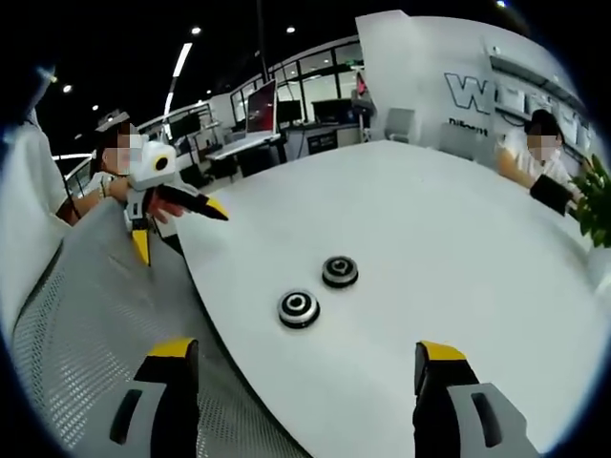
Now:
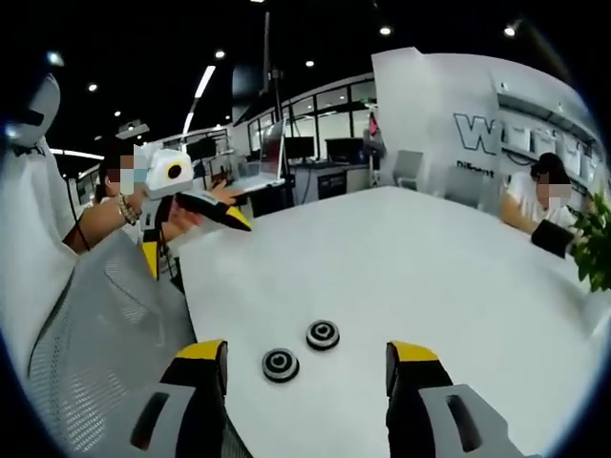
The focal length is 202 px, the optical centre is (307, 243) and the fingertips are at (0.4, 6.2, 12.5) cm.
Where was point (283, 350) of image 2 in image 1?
[299, 290]
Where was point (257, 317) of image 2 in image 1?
[265, 262]
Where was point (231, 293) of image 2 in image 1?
[234, 245]
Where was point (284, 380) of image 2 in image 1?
[304, 324]
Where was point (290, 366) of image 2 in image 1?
[309, 308]
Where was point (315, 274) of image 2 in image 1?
[321, 216]
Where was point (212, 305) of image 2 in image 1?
[215, 261]
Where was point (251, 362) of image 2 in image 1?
[265, 307]
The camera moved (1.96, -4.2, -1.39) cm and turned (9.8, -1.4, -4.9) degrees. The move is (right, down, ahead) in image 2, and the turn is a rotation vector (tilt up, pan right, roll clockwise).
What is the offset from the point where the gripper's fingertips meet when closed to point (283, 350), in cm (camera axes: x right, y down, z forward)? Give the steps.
In image 1: (299, 290)
Lens distortion: too large to triangulate
Depth by eye ≈ 22.0 cm
Right of the camera ≈ -3.0 cm
Down from the camera ≈ 13.0 cm
From the fingertips = (right, down, depth) - fingertips = (-3.0, 13.0, 22.0) - (0.4, 6.2, 12.5) = (-3.4, 6.8, 9.5) cm
Would the fingertips close on that exact spot? no
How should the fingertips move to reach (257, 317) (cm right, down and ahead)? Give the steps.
In image 1: (265, 262)
Lens distortion: too large to triangulate
Depth by eye ≈ 29.6 cm
Right of the camera ≈ -7.9 cm
Down from the camera ≈ 11.6 cm
From the fingertips = (right, down, depth) - fingertips = (-7.9, 11.6, 29.6) - (0.4, 6.2, 12.5) = (-8.3, 5.4, 17.1) cm
Would the fingertips close on that exact spot? no
